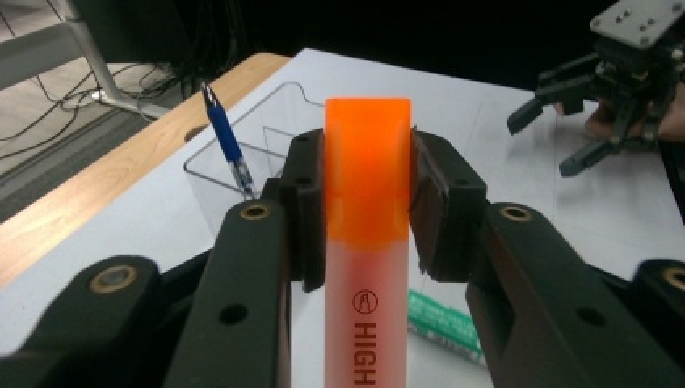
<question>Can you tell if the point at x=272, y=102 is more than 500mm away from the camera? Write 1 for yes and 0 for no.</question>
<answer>0</answer>
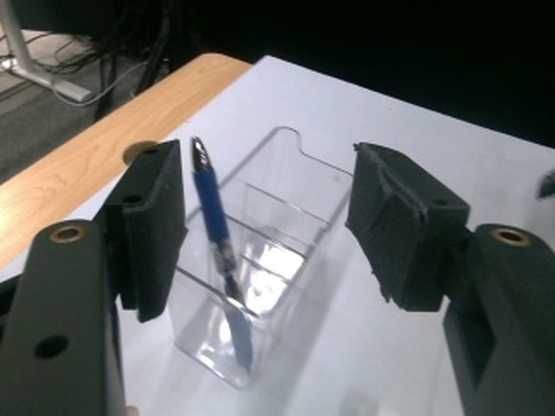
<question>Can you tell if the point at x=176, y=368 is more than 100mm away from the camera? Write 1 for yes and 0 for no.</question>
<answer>1</answer>
